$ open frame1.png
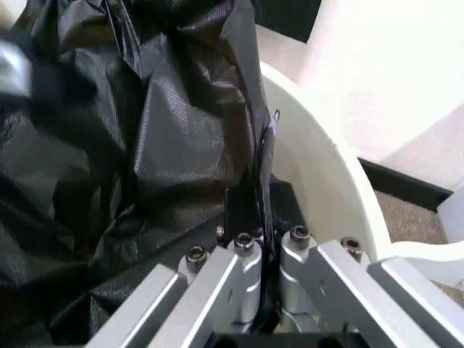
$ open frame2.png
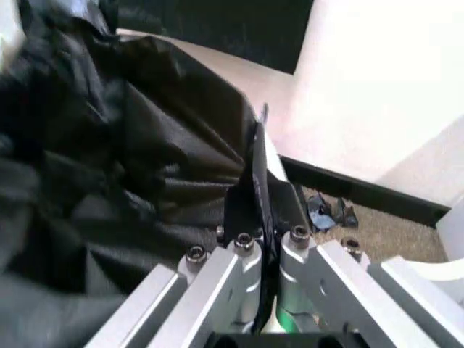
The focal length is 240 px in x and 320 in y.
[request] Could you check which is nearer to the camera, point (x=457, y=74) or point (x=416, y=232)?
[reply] point (x=457, y=74)
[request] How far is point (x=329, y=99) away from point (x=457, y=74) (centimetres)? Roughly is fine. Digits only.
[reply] 18
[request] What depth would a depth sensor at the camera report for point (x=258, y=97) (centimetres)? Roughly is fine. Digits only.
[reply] 44
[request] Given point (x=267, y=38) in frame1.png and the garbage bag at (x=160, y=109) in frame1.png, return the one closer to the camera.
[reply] garbage bag at (x=160, y=109) in frame1.png
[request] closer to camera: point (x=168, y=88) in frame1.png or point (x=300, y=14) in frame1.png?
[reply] point (x=168, y=88) in frame1.png
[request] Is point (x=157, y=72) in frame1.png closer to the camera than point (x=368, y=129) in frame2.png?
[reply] Yep.
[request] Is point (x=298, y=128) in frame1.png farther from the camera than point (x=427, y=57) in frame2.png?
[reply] Nope.
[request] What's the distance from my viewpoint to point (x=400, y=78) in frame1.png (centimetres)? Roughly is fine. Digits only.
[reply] 38
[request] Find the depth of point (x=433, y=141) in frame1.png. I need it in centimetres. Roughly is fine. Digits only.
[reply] 43
